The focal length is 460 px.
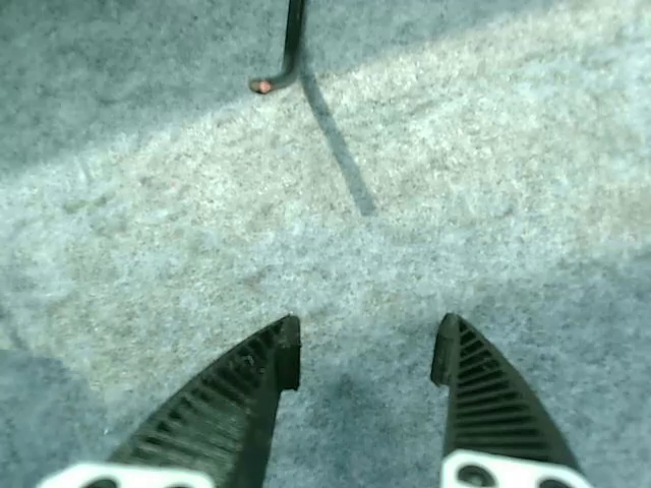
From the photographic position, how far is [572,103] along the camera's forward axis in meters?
0.14

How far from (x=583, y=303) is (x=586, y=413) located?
30 millimetres

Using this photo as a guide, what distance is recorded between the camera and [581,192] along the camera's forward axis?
137 mm

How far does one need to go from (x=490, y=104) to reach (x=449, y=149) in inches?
0.81

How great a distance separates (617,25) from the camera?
0.15m

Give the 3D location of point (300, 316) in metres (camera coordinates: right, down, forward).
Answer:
(-0.011, 0.021, 0.136)

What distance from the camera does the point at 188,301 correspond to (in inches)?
5.50

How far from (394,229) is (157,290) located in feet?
0.25

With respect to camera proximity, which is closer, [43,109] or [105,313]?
[105,313]

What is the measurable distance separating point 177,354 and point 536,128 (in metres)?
0.13

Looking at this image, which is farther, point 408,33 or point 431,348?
point 408,33

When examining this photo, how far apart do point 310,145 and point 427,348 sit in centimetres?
7.3

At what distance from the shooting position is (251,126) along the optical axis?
152 mm

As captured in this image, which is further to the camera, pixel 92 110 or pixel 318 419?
pixel 92 110

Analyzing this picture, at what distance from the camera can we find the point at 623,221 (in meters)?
0.13

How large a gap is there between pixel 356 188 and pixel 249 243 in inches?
1.47

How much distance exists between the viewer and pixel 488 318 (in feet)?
0.43

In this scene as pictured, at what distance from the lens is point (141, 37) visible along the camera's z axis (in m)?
0.17

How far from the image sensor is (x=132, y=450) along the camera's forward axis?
83 millimetres

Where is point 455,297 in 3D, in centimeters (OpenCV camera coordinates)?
(3.4, 1.5, 13.3)

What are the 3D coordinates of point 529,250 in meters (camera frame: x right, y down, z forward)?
(0.056, 0.002, 0.134)
